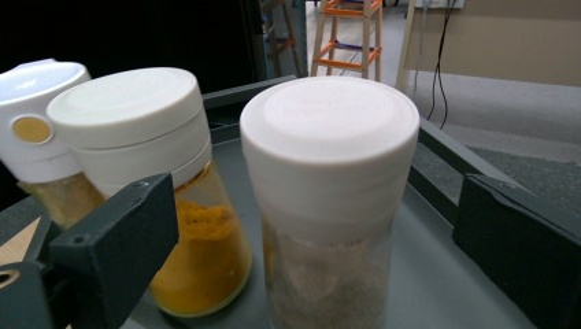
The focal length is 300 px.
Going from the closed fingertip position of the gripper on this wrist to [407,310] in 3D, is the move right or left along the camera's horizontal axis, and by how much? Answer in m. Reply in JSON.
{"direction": "right", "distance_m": 0.073}

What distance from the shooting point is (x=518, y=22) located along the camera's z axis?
125.1 cm

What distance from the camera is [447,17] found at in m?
1.325

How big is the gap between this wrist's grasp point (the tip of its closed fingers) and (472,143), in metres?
1.728

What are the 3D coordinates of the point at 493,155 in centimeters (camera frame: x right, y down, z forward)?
(100.7, -4.3, 146.1)

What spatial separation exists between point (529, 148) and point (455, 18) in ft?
2.491

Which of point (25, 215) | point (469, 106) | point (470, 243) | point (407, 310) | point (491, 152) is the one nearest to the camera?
point (470, 243)

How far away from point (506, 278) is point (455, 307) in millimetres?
164

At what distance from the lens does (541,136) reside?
5.126 ft

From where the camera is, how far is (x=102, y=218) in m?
0.067

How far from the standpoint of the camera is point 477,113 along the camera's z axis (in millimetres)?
1771

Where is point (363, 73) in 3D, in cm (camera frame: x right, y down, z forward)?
(49.0, -60.4, 197.7)

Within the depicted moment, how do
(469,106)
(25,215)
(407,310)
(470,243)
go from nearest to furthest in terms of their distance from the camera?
(470,243) < (407,310) < (25,215) < (469,106)

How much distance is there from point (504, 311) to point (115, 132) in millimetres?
262

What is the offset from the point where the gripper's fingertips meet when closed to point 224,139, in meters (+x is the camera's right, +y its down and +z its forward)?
(-0.093, -0.039, 0.268)

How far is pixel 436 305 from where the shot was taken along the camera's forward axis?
0.686 feet

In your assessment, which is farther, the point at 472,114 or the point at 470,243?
the point at 472,114

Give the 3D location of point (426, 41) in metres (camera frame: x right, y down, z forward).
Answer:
(0.661, -0.592, 1.433)

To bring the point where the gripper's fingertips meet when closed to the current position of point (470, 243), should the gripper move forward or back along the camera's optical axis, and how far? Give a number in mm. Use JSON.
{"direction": "back", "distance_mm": 27}

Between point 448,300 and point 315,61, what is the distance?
2.093 meters

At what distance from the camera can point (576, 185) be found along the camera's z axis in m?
1.274

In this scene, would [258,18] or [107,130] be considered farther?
[258,18]

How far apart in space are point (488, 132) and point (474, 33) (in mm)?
562

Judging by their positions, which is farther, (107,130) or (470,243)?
(107,130)

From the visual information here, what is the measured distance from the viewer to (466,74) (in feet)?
4.736

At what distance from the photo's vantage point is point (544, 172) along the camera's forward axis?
1349 millimetres

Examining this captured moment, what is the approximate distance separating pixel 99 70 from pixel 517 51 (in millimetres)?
1723
